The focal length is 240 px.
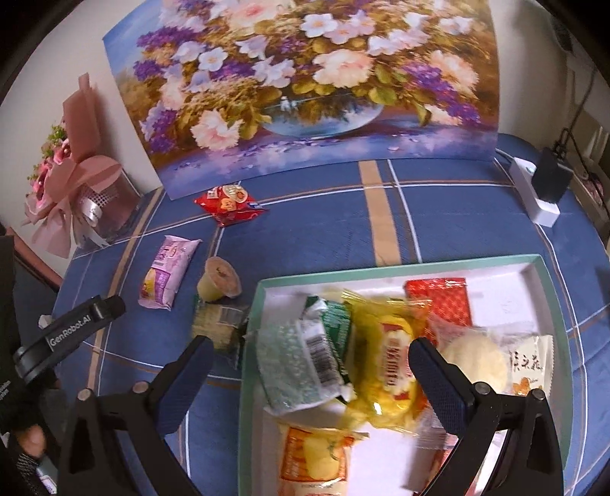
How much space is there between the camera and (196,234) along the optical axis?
0.320 m

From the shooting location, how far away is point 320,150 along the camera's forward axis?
31.6 cm

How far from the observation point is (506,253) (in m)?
0.197

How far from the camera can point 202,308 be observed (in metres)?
0.229

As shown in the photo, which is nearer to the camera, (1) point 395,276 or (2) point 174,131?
(1) point 395,276

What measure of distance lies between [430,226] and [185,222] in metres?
0.356

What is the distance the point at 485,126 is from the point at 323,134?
10.33 inches

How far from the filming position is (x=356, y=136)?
0.293 m

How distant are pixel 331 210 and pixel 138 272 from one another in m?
0.318

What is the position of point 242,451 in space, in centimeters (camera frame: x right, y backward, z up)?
(-5.3, -14.0, -14.7)

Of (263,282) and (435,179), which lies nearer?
(263,282)

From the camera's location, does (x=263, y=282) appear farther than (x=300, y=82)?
No

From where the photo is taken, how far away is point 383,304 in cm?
17.2

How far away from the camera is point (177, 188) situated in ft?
1.230

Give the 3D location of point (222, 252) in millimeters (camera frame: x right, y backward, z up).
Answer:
(-111, -286, 20)

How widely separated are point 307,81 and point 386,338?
1.020 feet

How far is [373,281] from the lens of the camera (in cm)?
20.3
